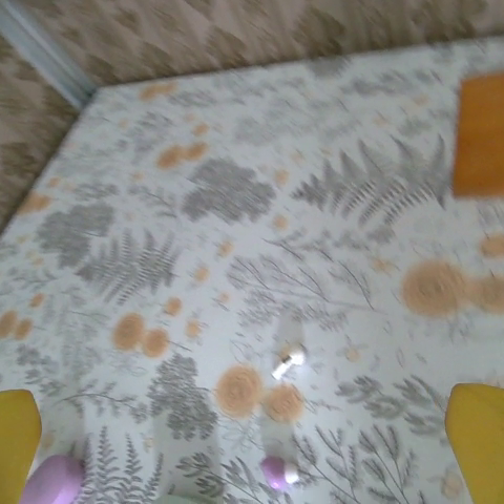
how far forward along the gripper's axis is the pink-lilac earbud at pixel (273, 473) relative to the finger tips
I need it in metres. 0.121m
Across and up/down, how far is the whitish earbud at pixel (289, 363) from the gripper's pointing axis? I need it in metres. right: 0.040m, then down: 0.143m
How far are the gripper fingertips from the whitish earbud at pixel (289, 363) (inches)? 9.3in
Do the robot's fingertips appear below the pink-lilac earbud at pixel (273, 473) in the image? no
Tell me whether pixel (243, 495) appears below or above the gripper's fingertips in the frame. below
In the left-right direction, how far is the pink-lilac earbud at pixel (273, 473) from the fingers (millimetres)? right: 24mm
